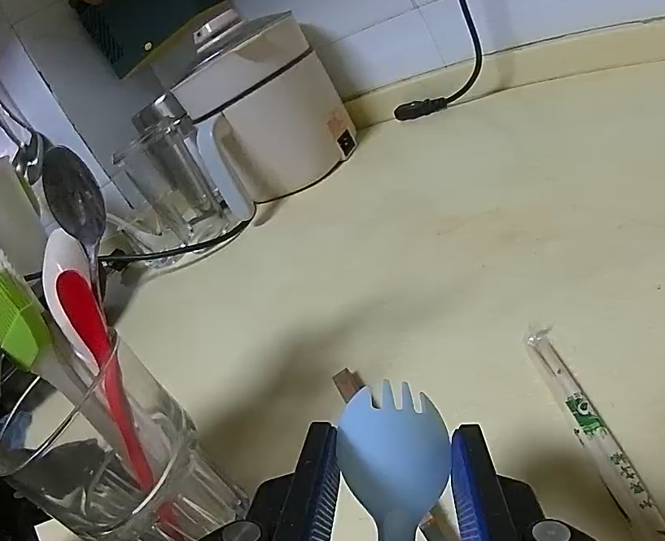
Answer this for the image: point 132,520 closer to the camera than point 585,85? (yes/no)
yes
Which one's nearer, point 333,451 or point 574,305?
point 333,451
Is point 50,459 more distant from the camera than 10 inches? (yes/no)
no
